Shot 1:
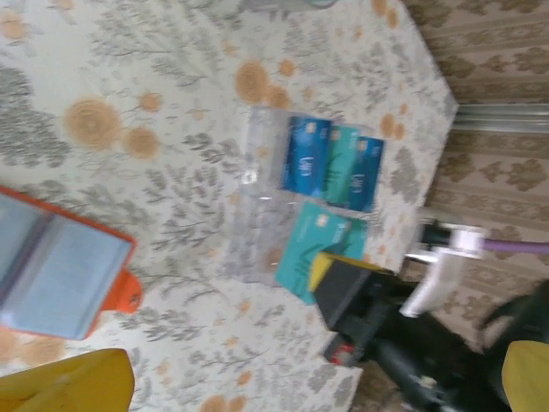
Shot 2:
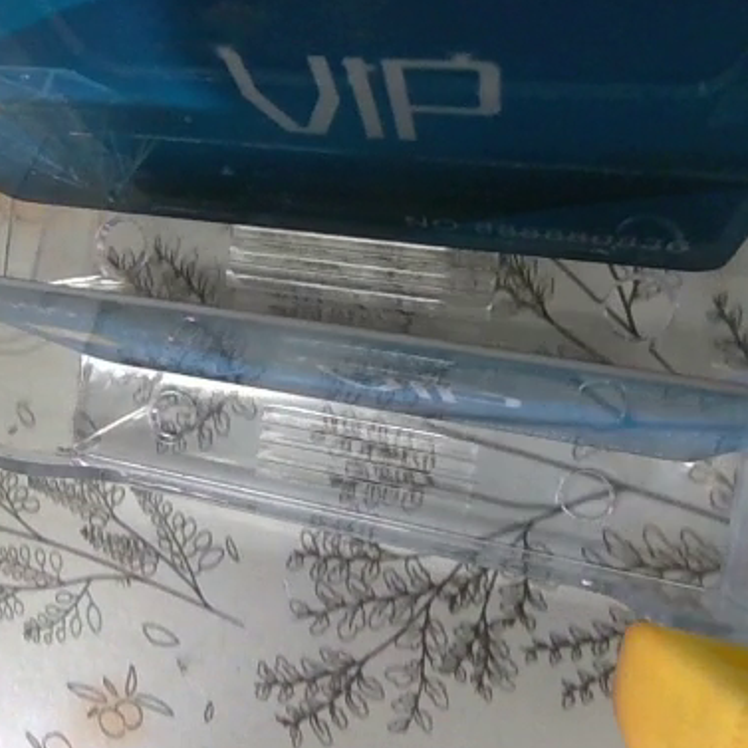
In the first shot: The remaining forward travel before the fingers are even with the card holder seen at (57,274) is seven inches.
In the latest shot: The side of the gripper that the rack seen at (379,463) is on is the right.
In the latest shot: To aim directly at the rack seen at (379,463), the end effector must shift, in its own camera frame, up.
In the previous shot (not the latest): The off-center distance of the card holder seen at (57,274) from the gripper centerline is eight inches to the left.
